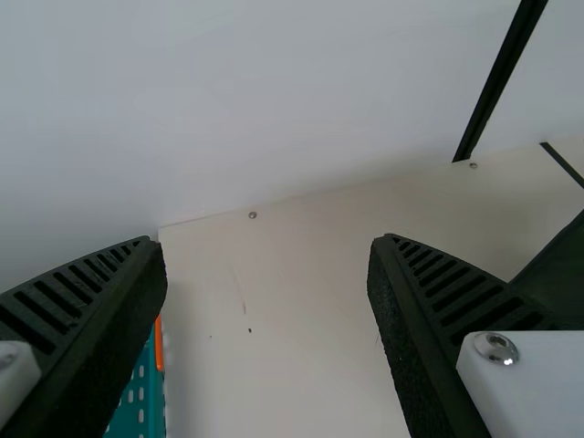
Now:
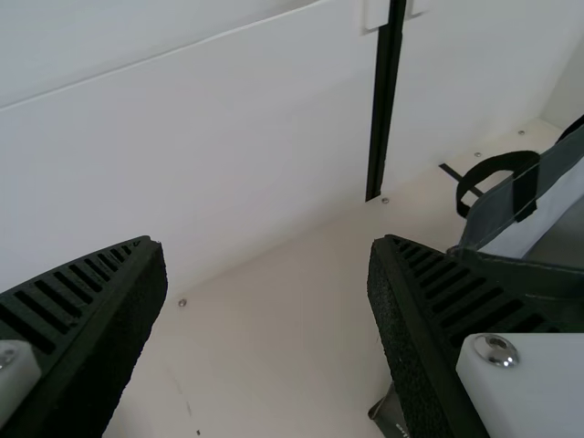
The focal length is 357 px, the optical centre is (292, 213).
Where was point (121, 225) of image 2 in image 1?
[222, 118]
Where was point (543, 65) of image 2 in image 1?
out of view
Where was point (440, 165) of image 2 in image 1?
[541, 143]
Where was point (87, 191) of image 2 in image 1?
[203, 72]
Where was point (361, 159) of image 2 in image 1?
[464, 113]
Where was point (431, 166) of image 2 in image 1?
[532, 141]
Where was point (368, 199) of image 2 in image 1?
[455, 160]
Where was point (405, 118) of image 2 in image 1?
[526, 77]
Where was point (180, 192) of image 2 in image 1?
[283, 99]
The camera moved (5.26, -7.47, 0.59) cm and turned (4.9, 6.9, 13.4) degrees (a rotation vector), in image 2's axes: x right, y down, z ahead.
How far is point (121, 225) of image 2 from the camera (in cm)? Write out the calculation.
Match in image 1: (222, 118)
Lens distortion: small
With the camera's turn undone = (222, 118) rotated by (-4.9, -6.9, -13.4) degrees = (161, 171)
Parallax in y = 171 - 225 = -54 px
Pixels from centre = 171 - 213 = -42 px
Depth = (focal length * move down - pixels from centre * move ahead) / parallax = (357 * (-7.47) - (-42) * 0.59) / (-54) = (-2666.79 - (-24.78)) / (-54) = -2642.01 / (-54) = 48.9 cm
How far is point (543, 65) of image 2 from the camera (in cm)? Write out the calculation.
Match in image 1: out of view, so can't triangulate
Estimated depth ≈ 72.4 cm
